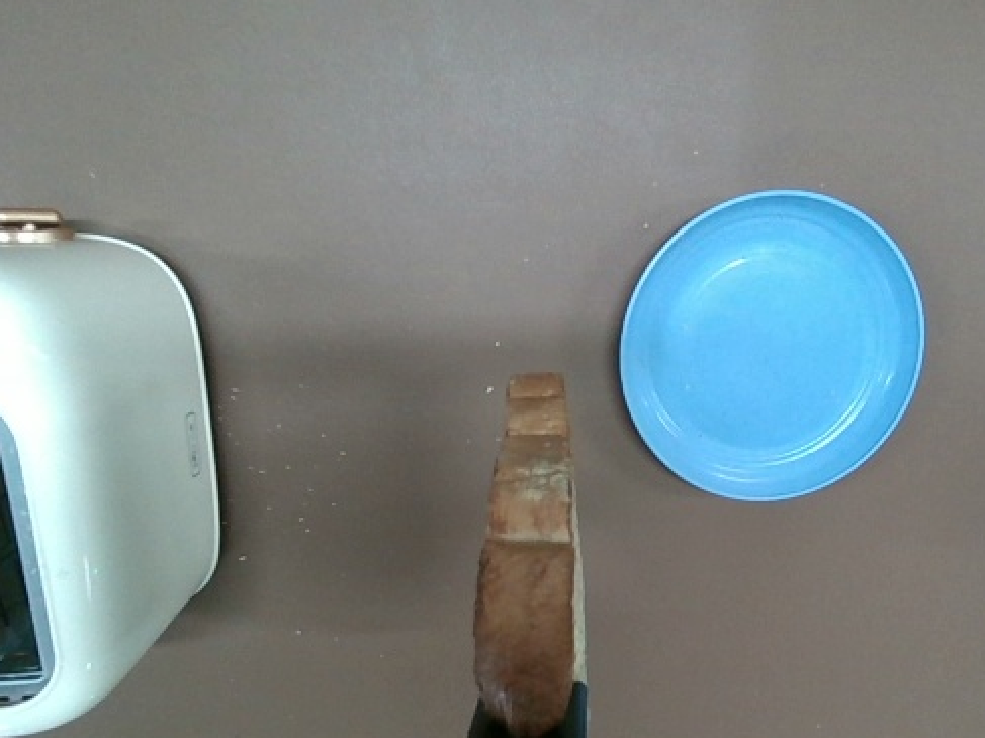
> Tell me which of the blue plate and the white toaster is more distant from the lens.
The blue plate.
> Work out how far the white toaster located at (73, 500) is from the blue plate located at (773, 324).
39.7 cm.
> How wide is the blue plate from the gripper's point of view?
19.8 cm.
